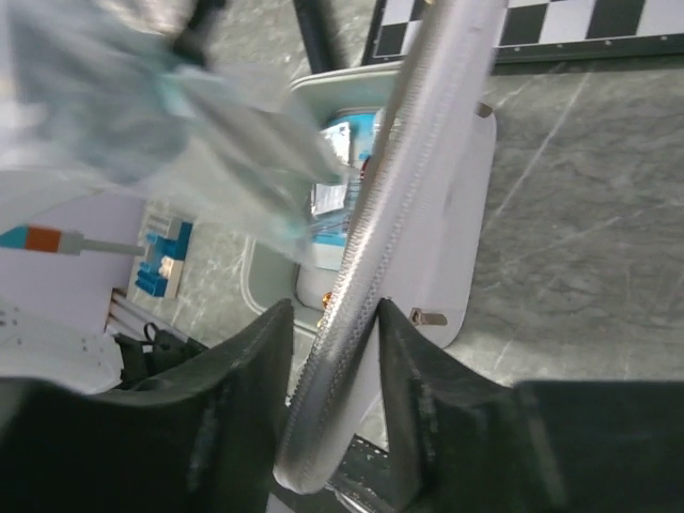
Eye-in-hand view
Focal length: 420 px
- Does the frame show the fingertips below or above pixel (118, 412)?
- above
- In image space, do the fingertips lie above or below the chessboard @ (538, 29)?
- below
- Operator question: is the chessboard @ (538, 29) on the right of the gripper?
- yep
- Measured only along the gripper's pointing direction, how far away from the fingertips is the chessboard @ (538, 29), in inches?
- ~11.7 in
